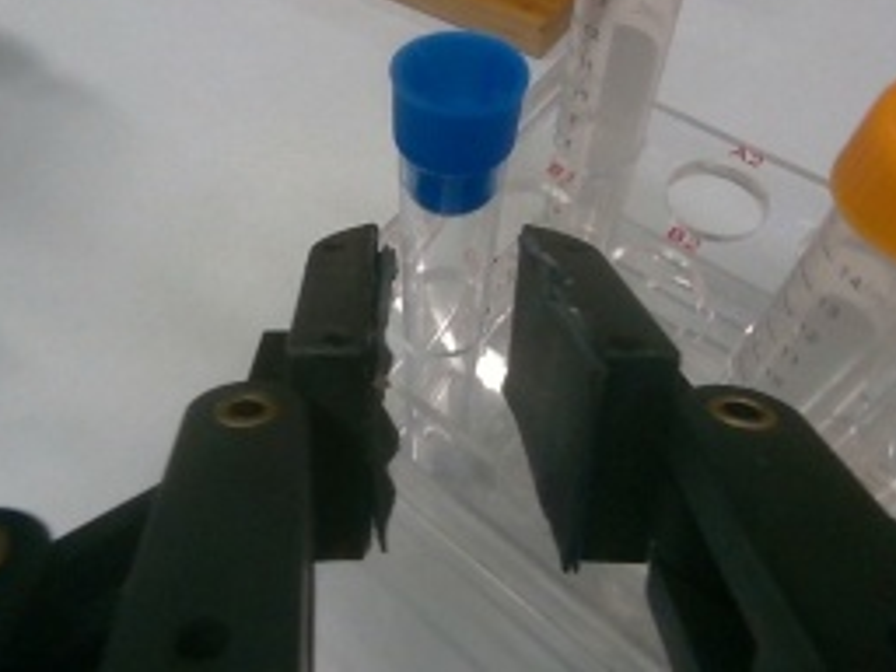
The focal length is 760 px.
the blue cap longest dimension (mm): 18
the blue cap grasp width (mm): 12
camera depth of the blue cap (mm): 75
